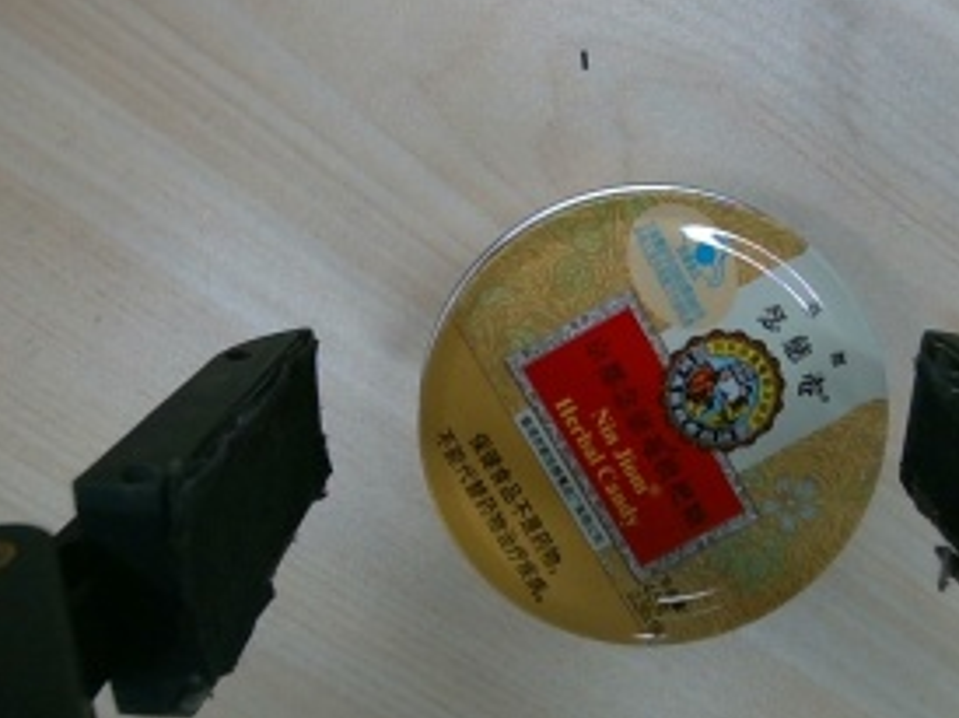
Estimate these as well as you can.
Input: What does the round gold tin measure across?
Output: 2.7in
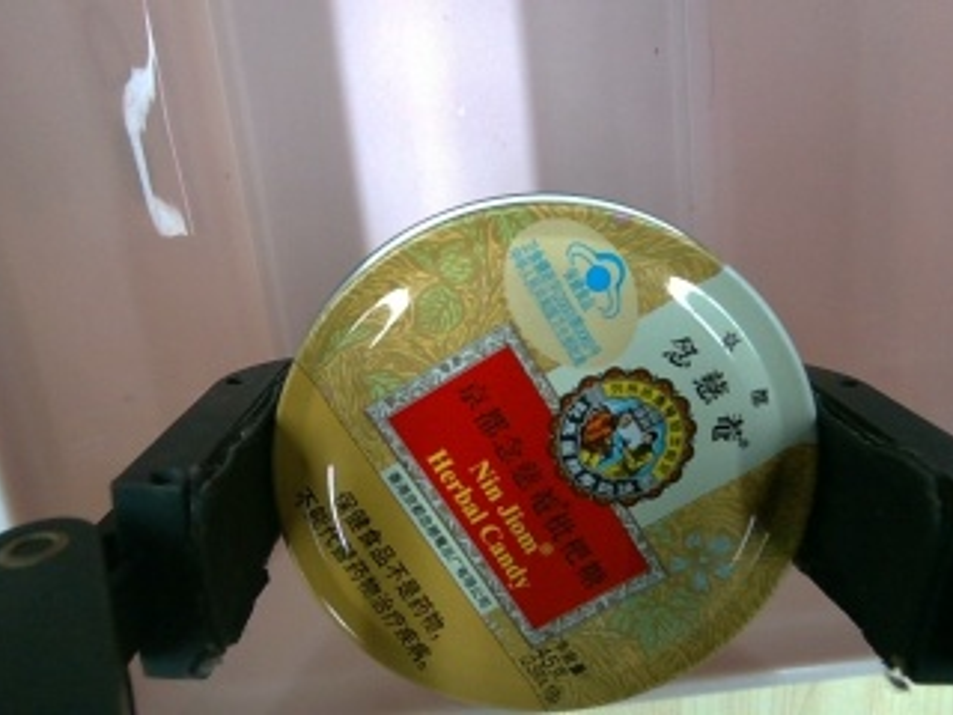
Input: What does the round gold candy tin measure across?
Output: 2.3in
